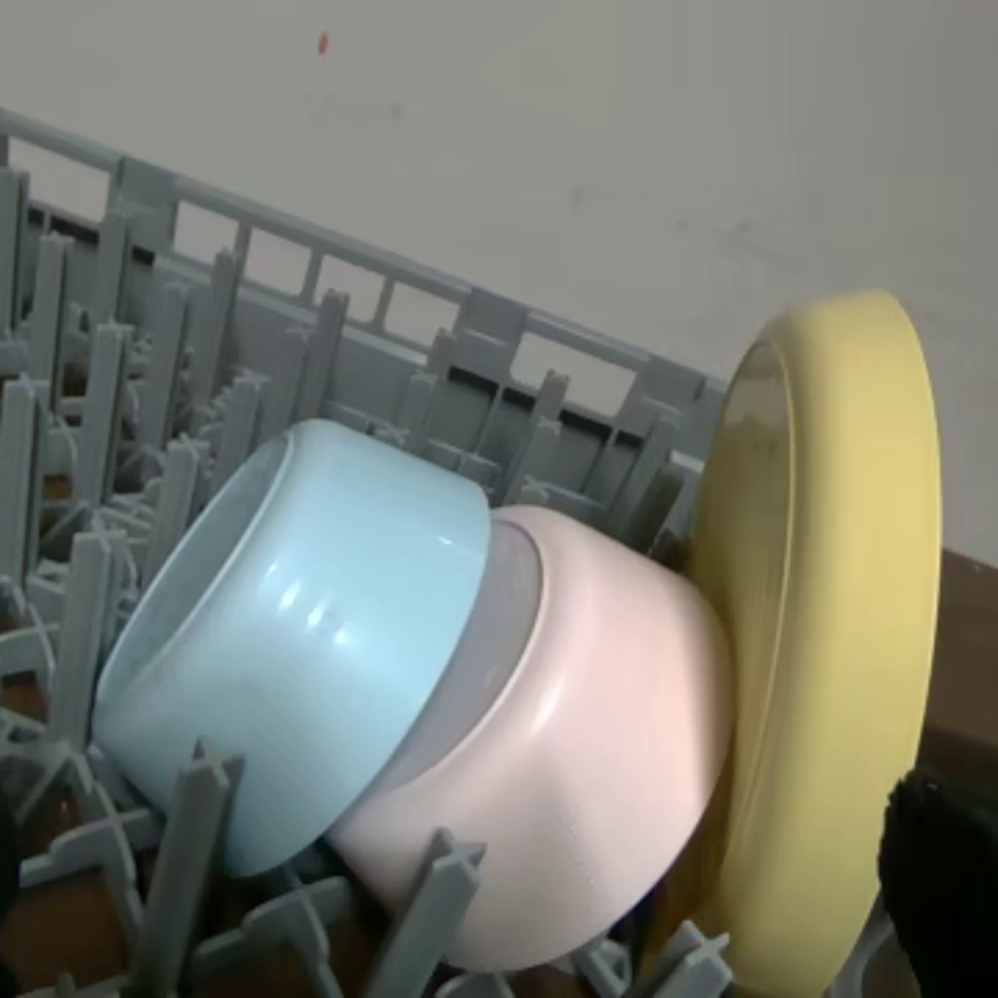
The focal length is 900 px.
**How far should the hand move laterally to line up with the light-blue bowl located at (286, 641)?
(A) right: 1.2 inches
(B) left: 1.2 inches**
(B) left: 1.2 inches

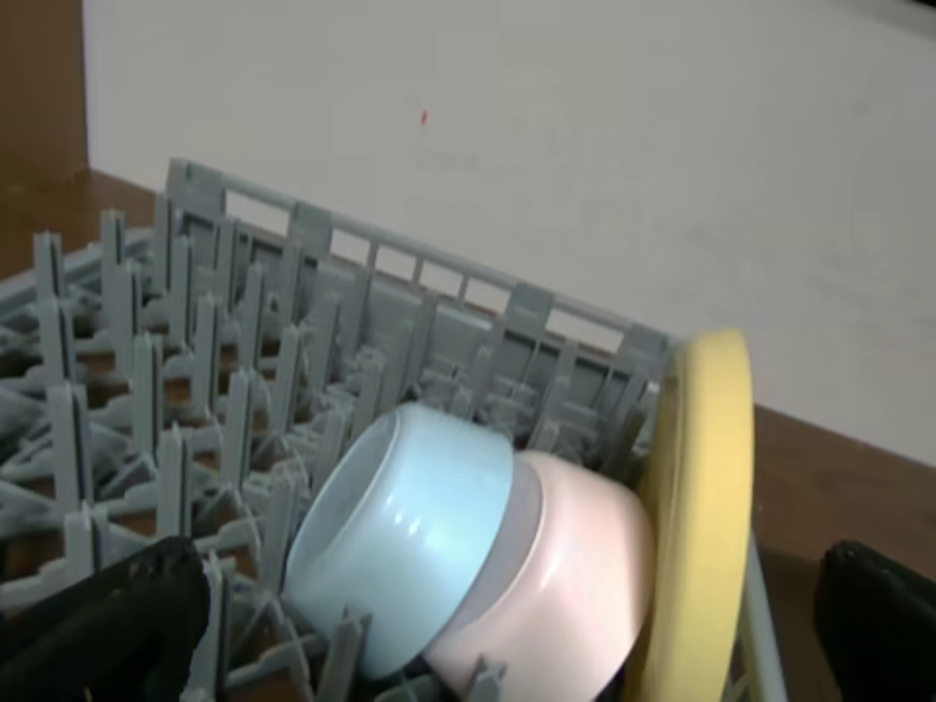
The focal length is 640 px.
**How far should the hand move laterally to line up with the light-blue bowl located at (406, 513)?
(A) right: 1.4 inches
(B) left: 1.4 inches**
(B) left: 1.4 inches

